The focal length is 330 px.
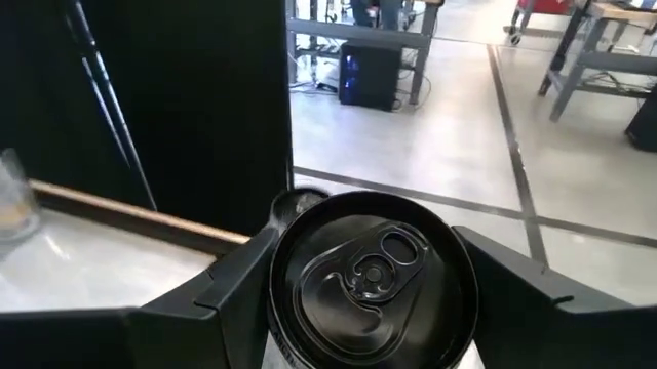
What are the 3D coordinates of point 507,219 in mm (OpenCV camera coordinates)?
(985, 199, 1887)

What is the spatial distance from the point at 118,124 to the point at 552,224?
211.1 centimetres

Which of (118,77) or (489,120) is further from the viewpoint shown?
(489,120)

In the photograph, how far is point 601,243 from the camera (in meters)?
1.762

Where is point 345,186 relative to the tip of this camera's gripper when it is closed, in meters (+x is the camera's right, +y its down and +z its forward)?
(0.059, -0.012, 2.010)

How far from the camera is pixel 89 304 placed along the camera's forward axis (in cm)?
37.3

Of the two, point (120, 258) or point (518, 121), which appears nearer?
point (120, 258)

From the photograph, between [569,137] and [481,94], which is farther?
[481,94]

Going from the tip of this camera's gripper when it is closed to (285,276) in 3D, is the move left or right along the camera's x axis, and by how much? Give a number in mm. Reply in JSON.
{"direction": "left", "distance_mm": 24}

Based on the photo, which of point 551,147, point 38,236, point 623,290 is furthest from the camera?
point 551,147

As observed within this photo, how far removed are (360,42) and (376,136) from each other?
927mm

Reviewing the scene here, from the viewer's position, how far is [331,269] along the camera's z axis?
0.091 m

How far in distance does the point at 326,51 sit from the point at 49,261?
3247 mm

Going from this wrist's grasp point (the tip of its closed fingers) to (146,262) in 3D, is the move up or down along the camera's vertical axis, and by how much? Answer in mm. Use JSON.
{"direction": "down", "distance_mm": 81}

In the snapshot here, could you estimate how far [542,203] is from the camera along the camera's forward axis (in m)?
2.017

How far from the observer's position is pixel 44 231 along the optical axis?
0.457 m

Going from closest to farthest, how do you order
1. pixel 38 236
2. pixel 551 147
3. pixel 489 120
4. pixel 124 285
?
pixel 124 285 < pixel 38 236 < pixel 551 147 < pixel 489 120

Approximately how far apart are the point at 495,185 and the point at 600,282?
0.789m

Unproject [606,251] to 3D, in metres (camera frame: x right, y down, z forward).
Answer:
(1.413, 0.347, 1.715)

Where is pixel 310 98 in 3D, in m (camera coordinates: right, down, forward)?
(-0.228, -0.822, 3.173)

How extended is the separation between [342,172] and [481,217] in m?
0.900

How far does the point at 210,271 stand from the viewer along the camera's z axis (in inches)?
2.91

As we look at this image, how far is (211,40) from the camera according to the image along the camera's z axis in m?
0.815

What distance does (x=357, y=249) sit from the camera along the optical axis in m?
0.093

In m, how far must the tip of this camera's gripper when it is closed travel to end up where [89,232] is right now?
0.499

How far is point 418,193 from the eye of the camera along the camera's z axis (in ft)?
6.777

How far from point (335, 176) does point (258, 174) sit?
115.4cm
